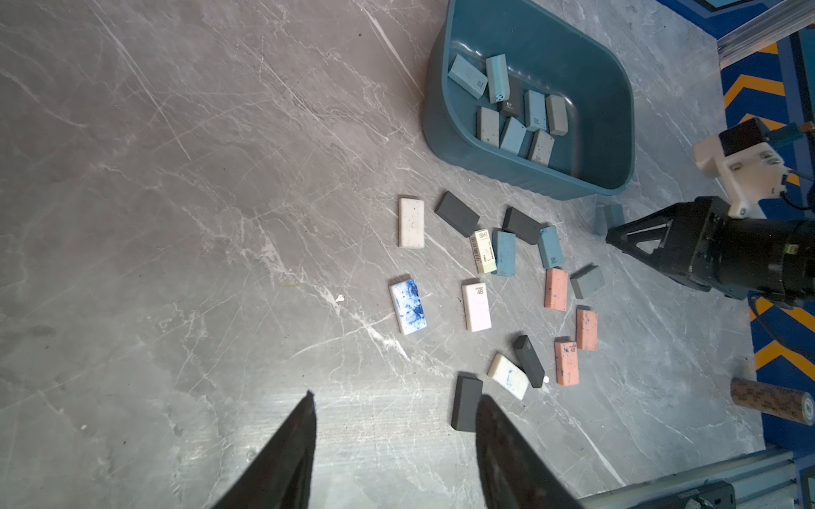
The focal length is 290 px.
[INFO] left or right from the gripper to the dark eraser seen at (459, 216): right
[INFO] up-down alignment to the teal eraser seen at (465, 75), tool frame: 107 mm up
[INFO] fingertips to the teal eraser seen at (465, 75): 326 mm
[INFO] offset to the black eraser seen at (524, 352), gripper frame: 131 mm to the right; 134 mm down; 156 mm forward
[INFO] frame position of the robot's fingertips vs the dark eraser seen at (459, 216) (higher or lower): lower
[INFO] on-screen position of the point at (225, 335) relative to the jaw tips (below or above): above
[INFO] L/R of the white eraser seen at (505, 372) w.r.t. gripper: right
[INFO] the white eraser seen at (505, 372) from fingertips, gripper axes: 110 mm to the right; 149 mm down; 146 mm forward
